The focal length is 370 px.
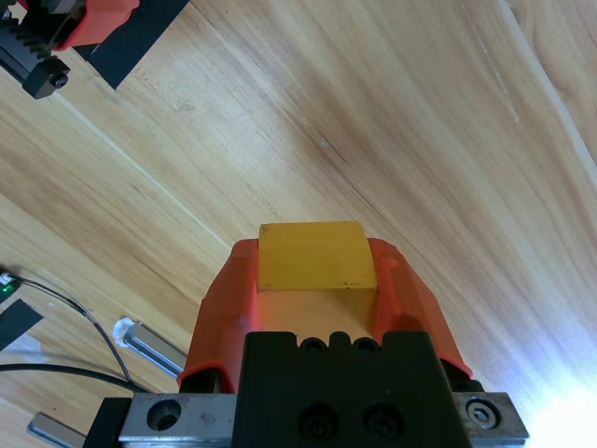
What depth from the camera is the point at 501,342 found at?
30.2 centimetres

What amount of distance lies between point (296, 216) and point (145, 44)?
13.5cm

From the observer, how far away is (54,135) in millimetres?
230

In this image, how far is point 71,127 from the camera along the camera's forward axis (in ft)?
0.743

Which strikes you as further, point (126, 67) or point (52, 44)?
point (126, 67)

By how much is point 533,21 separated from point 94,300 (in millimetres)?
351

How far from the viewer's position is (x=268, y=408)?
0.218 ft

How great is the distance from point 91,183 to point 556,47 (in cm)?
28.9

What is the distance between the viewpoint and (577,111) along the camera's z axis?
0.209 metres

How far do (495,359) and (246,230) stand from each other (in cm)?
24.1

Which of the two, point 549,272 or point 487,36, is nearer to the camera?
point 487,36

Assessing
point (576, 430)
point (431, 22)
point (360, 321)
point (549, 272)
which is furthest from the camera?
point (576, 430)

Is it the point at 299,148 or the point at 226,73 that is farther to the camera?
the point at 299,148

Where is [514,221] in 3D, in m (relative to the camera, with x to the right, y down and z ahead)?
(0.146, -0.007, 0.246)

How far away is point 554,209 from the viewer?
0.240 meters

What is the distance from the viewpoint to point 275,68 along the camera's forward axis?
0.205 metres

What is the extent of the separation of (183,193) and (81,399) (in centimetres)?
27.2

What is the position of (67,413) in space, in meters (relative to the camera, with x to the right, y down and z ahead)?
(-0.242, 0.190, 0.380)

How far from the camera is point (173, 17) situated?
19.4cm

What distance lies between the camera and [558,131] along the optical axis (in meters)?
0.215

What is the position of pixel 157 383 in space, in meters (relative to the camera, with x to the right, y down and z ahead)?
(-0.135, 0.145, 0.348)

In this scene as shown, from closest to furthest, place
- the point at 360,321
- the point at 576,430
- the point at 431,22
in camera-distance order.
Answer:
the point at 360,321, the point at 431,22, the point at 576,430

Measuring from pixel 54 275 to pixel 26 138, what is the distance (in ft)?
0.366
